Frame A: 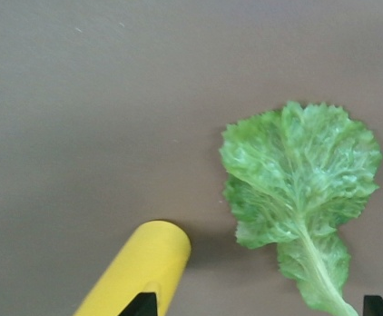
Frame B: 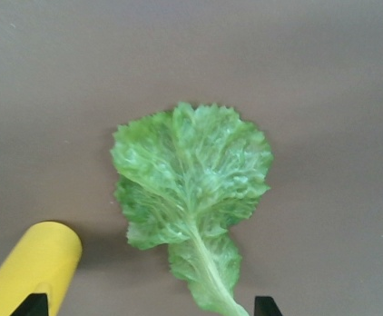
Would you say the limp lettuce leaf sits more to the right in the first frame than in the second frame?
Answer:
yes
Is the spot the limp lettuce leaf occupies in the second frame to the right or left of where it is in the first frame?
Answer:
left
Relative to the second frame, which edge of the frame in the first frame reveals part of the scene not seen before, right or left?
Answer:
left
